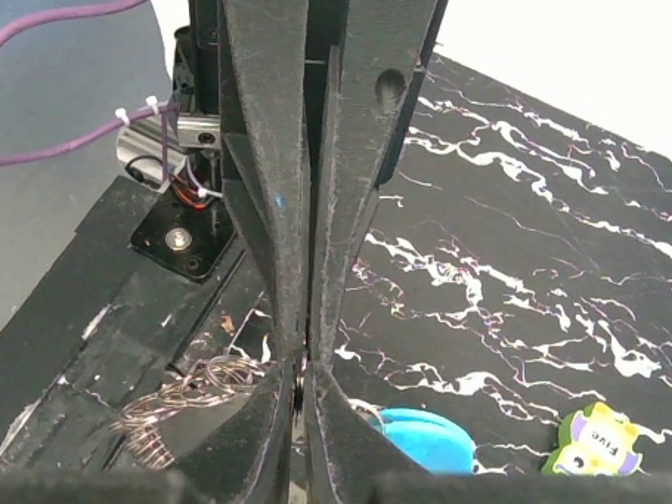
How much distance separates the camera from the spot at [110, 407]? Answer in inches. Roughly 15.4 inches.
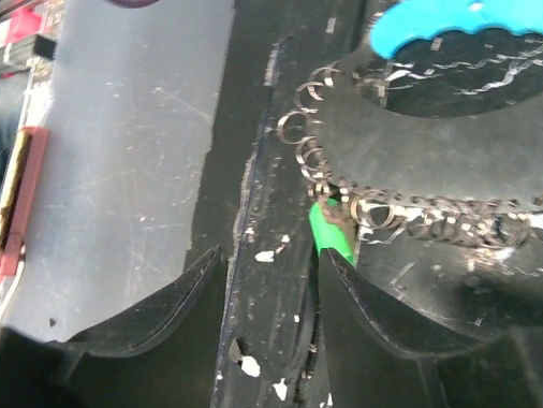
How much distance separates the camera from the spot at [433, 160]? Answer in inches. Roughly 8.9 inches.
